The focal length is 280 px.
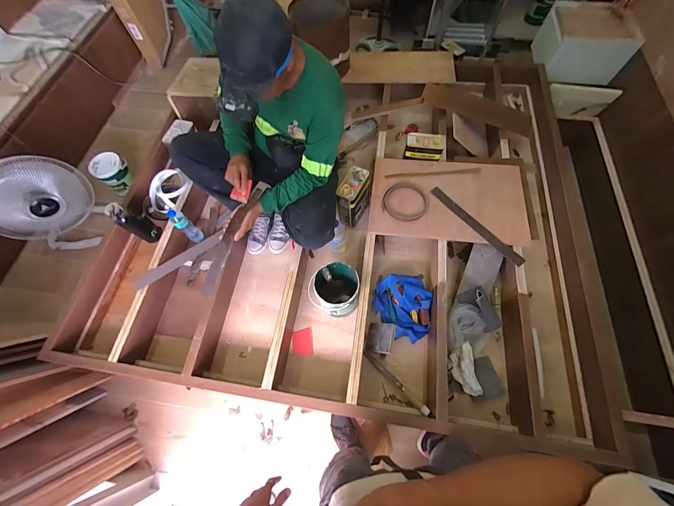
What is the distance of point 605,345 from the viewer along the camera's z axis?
1.320 metres

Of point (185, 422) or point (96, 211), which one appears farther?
point (96, 211)

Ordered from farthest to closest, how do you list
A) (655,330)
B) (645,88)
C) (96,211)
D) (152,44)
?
(152,44) > (96,211) > (645,88) > (655,330)

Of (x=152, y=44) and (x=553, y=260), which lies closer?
(x=553, y=260)

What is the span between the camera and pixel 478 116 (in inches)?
59.47

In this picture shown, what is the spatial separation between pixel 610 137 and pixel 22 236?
312.2cm

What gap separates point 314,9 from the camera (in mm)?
1328

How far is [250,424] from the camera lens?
125.4 centimetres

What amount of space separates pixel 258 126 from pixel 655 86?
1703 millimetres

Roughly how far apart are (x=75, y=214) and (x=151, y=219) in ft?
1.792

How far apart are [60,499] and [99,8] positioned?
2713 mm

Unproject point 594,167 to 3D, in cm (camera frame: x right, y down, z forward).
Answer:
(136.5, -45.3, 150.3)

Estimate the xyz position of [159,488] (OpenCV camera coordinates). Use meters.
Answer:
(-0.716, 0.949, 1.141)

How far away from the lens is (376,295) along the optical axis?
1201 millimetres

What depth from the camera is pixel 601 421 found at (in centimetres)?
91.4

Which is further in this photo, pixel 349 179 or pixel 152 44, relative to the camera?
pixel 152 44

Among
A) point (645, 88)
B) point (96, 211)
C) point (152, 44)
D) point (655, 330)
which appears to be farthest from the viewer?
point (152, 44)

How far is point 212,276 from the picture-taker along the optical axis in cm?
100.4

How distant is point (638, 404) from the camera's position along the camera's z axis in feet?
3.804

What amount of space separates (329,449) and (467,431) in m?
0.598

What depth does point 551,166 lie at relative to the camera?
1322mm

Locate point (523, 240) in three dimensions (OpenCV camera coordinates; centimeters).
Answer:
(73.9, -4.9, 112.5)

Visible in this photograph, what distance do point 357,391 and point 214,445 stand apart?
767 mm
